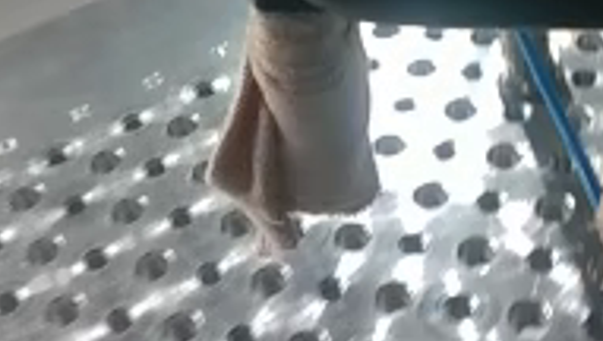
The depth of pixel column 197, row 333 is 20.6 cm.
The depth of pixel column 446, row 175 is 21.9 cm.
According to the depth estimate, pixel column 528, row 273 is 19.5 cm from the camera.
